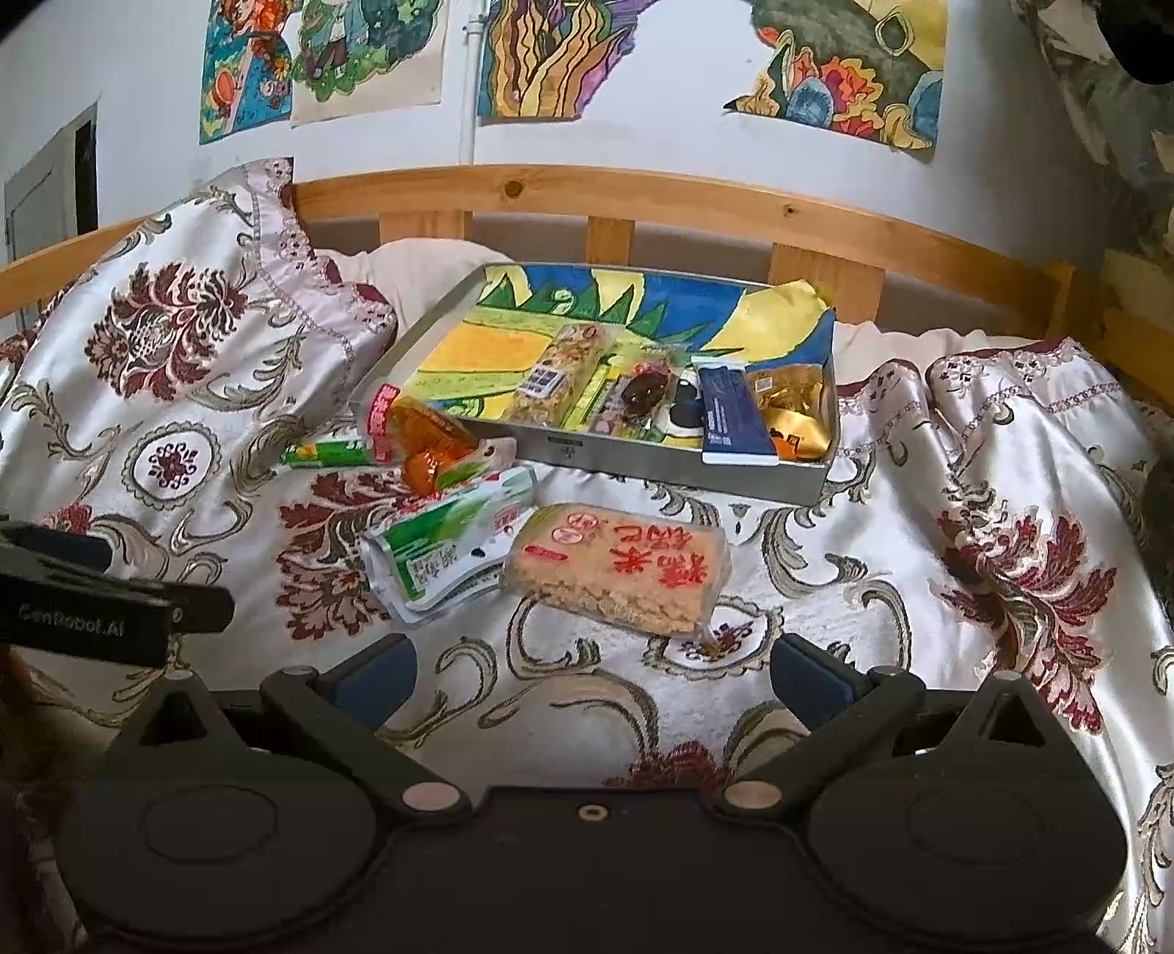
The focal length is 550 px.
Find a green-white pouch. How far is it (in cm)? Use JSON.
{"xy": [447, 543], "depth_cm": 25.9}
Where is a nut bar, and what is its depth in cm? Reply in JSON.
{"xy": [557, 374], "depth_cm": 38.3}
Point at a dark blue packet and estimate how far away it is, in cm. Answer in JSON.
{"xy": [729, 414], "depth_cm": 34.4}
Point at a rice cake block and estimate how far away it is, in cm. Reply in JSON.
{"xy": [624, 569], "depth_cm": 24.9}
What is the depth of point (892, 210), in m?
0.461
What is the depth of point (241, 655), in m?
0.218
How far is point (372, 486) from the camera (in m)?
0.333
